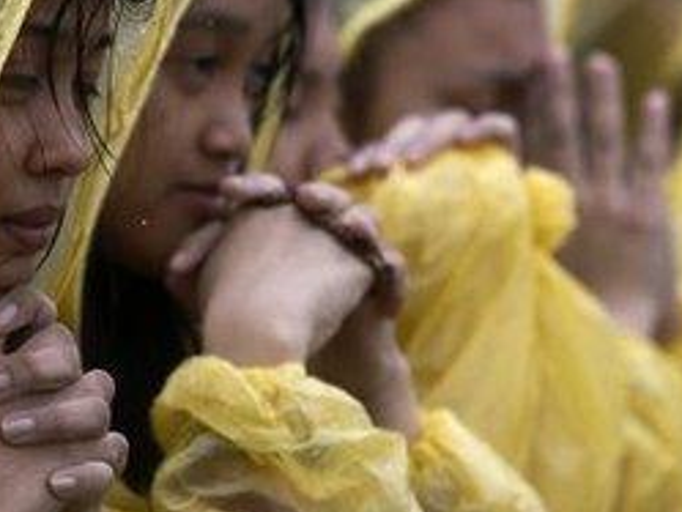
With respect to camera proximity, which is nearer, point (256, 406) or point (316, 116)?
point (256, 406)

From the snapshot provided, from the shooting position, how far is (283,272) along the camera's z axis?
25.7ft

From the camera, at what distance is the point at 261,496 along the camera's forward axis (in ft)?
24.3

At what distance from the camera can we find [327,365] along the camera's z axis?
817 cm

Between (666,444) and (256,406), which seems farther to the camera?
(666,444)

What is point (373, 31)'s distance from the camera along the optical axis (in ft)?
34.0

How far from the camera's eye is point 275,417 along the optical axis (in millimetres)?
7418

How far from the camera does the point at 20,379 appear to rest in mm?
6791

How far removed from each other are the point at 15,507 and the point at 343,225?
4.25 feet

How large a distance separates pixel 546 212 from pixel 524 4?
1.32 metres

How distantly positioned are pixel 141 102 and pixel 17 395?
32.9 inches

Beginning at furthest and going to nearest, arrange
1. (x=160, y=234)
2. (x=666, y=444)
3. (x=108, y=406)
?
(x=666, y=444)
(x=160, y=234)
(x=108, y=406)

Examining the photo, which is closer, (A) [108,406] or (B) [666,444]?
(A) [108,406]

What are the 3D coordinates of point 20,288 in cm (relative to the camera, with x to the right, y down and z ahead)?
(-27, 3, 699)

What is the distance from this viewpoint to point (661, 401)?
9.58 m

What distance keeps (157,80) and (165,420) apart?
2.01 feet

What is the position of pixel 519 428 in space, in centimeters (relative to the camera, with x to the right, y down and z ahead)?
(19, 18, 895)

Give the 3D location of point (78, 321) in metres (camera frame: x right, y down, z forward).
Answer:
(-0.24, 0.06, 7.63)

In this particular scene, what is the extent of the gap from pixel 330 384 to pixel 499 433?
1.00 meters

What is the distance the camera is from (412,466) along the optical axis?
26.5ft

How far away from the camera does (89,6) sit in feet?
23.0

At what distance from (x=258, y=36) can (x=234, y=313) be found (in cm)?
58

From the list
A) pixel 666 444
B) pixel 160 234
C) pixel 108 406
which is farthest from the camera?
pixel 666 444
